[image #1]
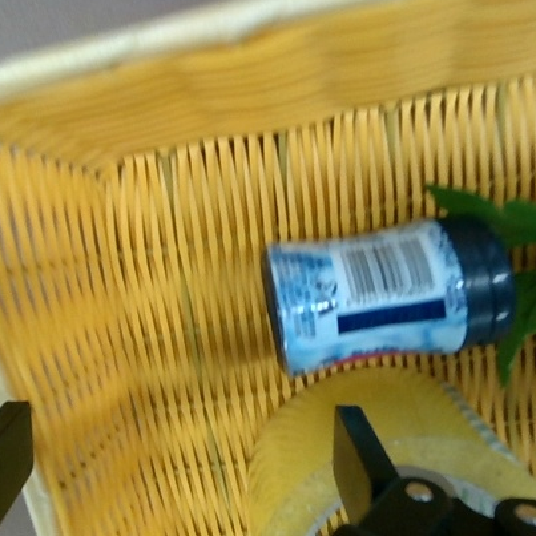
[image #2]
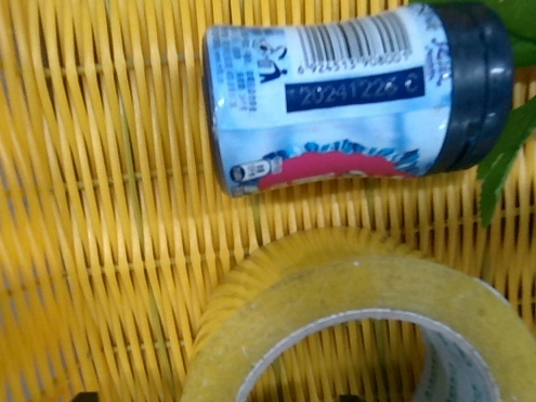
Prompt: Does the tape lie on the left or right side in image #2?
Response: Right.

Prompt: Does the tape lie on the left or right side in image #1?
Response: Right.

